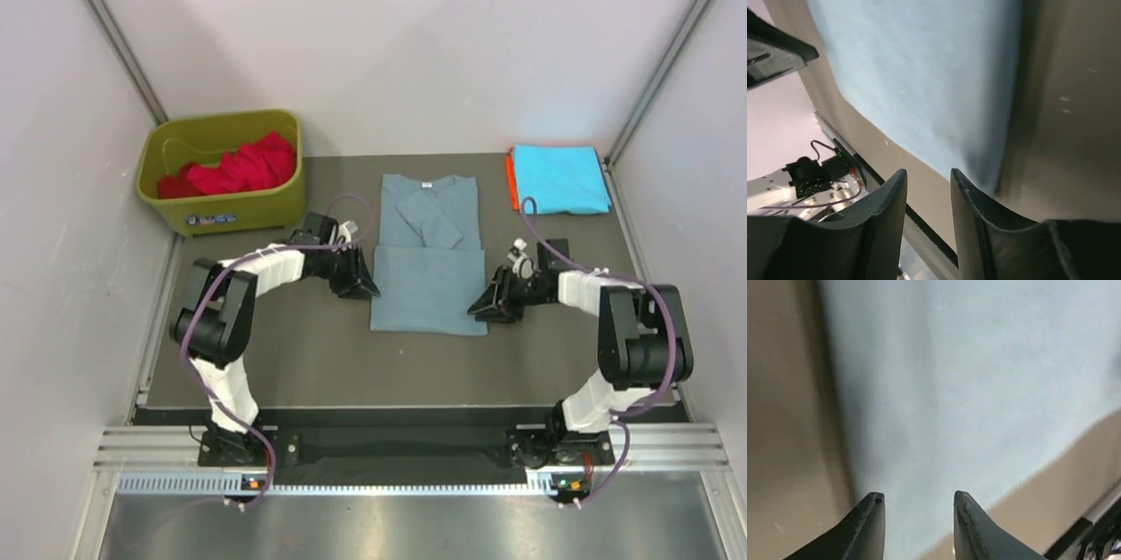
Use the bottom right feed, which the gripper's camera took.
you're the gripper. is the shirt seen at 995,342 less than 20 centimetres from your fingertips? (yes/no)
yes
